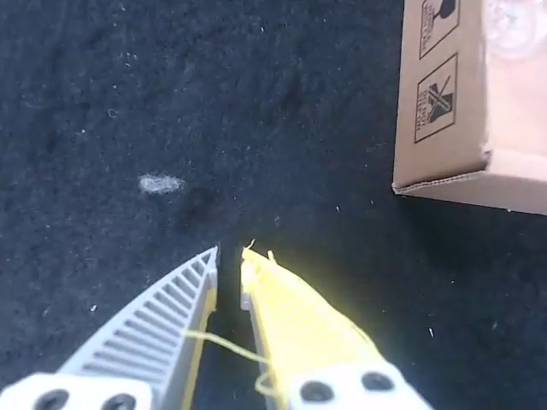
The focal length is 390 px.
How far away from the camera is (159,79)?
0.15 meters

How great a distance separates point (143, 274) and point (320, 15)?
12.1cm

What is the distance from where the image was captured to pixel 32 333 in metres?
0.13

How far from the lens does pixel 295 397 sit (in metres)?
0.07

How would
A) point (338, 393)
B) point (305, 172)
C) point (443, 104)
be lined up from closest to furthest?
1. point (338, 393)
2. point (443, 104)
3. point (305, 172)

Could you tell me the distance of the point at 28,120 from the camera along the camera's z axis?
5.42 inches

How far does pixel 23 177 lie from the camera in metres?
0.14

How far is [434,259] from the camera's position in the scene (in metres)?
0.15

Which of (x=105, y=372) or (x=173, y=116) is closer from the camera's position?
(x=105, y=372)

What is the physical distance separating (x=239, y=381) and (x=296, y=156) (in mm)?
84

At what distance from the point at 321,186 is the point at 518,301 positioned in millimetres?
91

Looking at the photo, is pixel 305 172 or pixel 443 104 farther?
pixel 305 172

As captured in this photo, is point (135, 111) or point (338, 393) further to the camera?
point (135, 111)

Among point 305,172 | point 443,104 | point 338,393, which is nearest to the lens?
point 338,393

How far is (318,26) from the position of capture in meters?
0.16

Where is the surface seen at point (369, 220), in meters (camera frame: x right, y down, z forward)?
(0.041, 0.008, 0.150)

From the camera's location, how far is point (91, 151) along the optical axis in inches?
5.50

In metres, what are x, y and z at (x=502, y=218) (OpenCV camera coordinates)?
(0.097, 0.007, 0.157)

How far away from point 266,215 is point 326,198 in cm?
2.4

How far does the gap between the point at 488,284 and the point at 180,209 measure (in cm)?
12.3

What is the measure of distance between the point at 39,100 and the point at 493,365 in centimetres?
19.6

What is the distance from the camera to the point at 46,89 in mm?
140

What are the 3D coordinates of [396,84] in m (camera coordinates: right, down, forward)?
(0.054, -0.047, 0.158)
